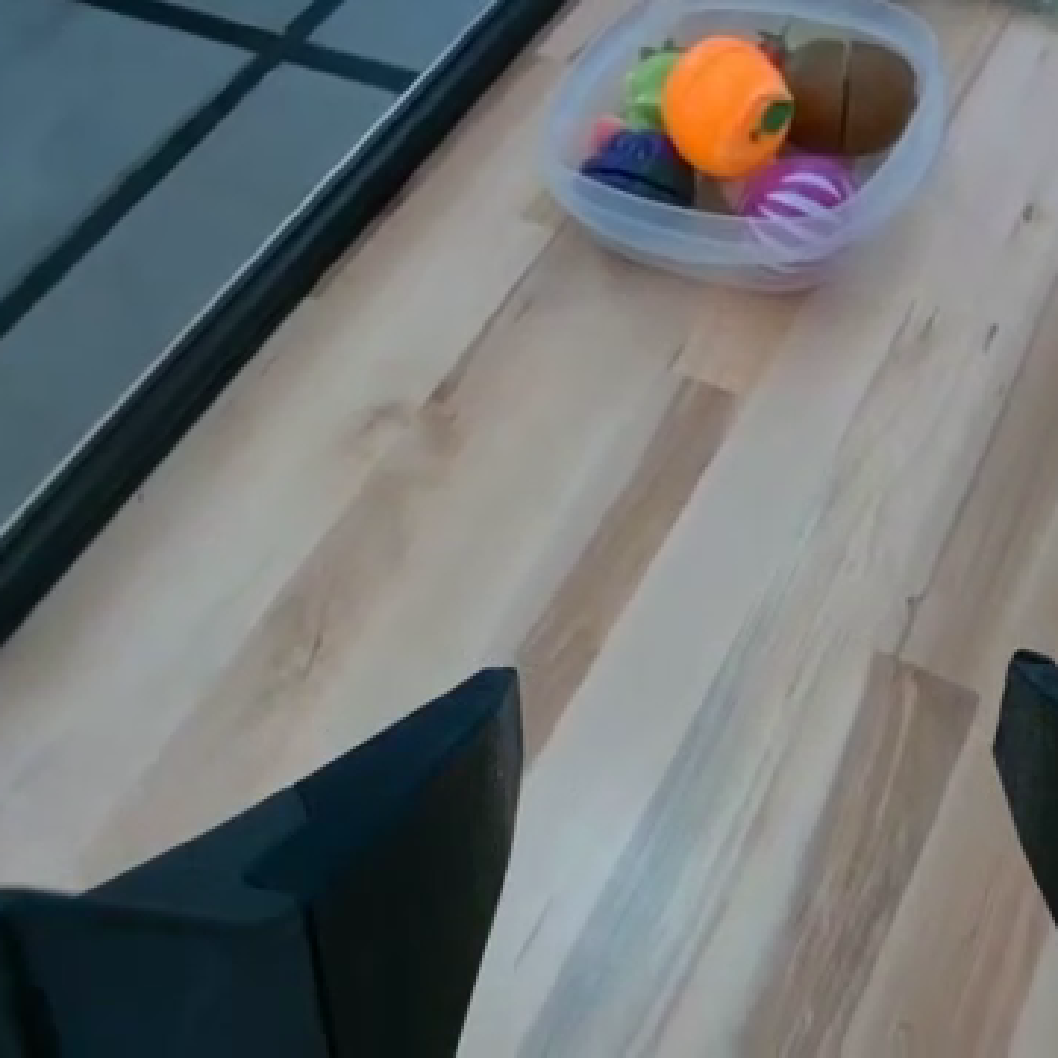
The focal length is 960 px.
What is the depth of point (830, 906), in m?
0.307
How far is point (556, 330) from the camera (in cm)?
43.9
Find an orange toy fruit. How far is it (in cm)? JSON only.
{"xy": [724, 92], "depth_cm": 39.2}
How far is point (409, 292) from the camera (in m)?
0.461
